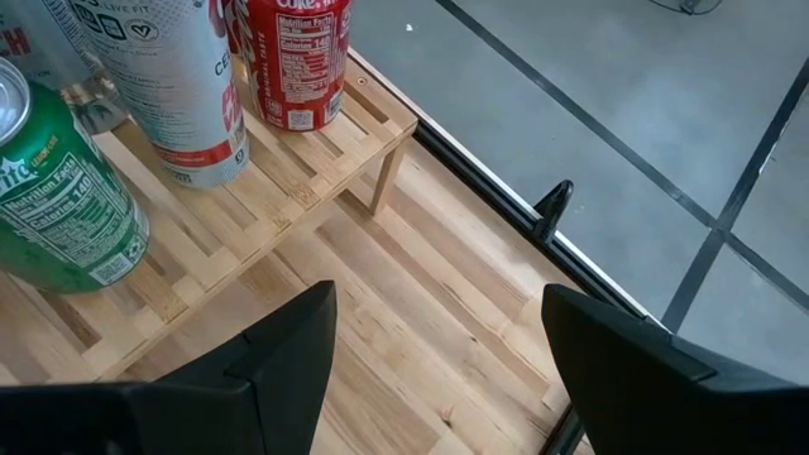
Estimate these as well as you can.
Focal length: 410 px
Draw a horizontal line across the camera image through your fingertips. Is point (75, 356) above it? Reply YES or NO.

NO.

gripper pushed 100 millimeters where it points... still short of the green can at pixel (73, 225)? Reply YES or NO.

NO

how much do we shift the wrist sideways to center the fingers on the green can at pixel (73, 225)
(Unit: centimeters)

That's 16.1 centimeters to the left.

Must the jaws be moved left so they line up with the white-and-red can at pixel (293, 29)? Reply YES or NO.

YES

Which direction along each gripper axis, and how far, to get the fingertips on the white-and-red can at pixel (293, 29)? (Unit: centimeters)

It's 7.4 centimeters to the left, 7.8 centimeters up and 14.5 centimeters forward.

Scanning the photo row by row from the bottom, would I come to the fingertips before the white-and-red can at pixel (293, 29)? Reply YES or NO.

YES.

